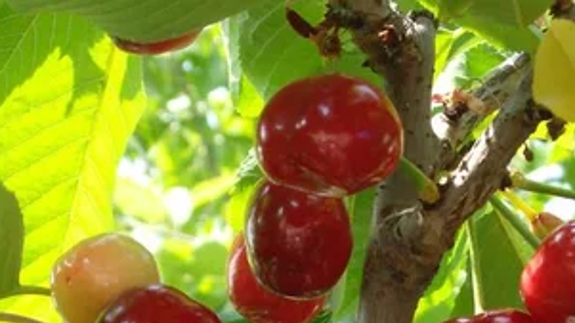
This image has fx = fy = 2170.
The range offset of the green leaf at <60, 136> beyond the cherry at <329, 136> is 137 mm.
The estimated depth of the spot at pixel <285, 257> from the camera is 366 mm.
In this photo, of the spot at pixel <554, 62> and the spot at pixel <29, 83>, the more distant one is the spot at pixel <29, 83>.
